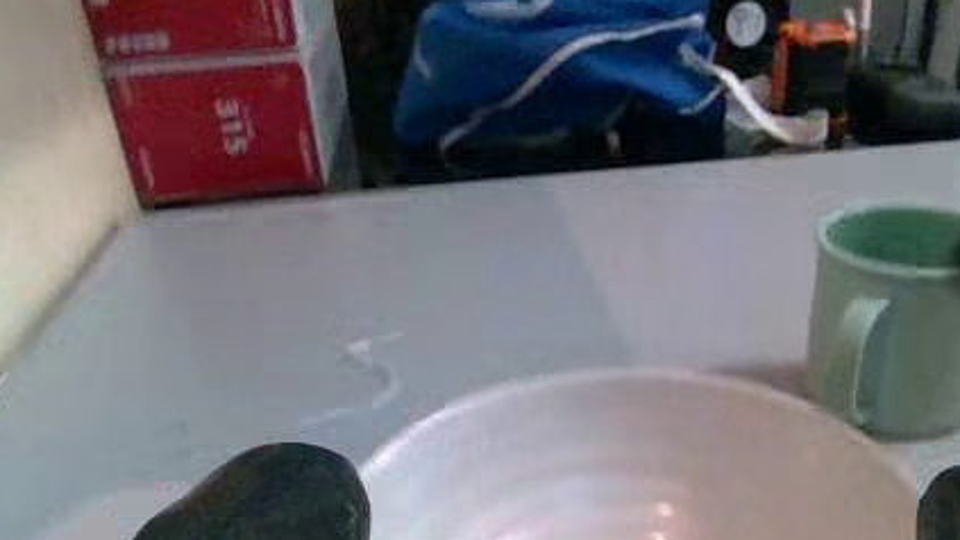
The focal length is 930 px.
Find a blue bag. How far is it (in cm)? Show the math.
Position in the image: (525, 55)
Opposite edges: (407, 70), (710, 39)
Apparent span = √((710 - 407)² + (70 - 39)²) = 305 px
Real span ≈ 27.0 cm
Distance from the camera = focal length · real span / apparent span = 930 · 27.0 / 305 = 82.3 cm
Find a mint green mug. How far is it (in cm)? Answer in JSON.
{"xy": [899, 327], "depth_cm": 35.7}
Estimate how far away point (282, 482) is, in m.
0.085
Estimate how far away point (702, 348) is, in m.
0.459
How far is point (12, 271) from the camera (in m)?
0.513
